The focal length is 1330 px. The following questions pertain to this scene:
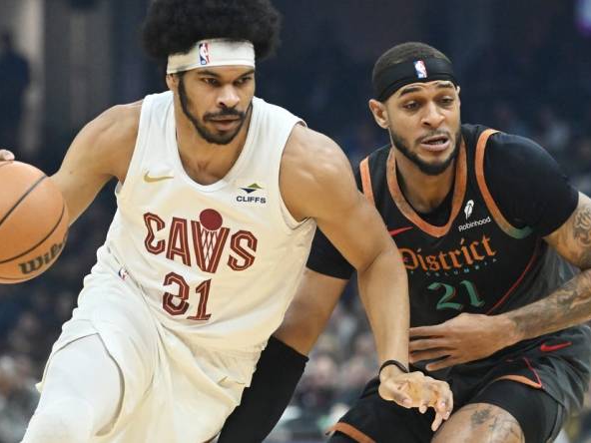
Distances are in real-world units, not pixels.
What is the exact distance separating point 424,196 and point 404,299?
1.59 ft

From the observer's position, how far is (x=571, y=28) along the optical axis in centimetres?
1677

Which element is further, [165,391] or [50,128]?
[50,128]

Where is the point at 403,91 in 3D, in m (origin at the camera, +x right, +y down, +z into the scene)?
(0.41, -0.49, 5.01)

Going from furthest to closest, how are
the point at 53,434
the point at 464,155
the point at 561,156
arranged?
the point at 561,156, the point at 464,155, the point at 53,434

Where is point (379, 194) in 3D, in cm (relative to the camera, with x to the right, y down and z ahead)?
(33, -11, 518)

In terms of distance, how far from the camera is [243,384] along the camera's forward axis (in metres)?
5.09

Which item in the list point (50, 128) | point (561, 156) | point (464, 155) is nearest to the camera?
point (464, 155)

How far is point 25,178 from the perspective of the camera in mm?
4602

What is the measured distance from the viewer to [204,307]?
16.1 feet

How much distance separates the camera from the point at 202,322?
4938 millimetres

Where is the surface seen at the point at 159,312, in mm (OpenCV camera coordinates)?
(-502, 337, 4918)

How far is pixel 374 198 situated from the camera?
5.17m

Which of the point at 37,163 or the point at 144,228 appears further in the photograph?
the point at 37,163

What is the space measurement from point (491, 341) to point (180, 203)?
123 centimetres

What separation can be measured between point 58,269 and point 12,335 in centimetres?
156

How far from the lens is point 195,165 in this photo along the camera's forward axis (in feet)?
16.0

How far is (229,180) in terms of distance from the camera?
4840 millimetres

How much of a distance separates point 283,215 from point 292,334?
662mm

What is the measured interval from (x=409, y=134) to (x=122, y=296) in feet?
4.02

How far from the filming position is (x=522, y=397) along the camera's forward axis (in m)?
4.81

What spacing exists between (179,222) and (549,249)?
4.69 feet
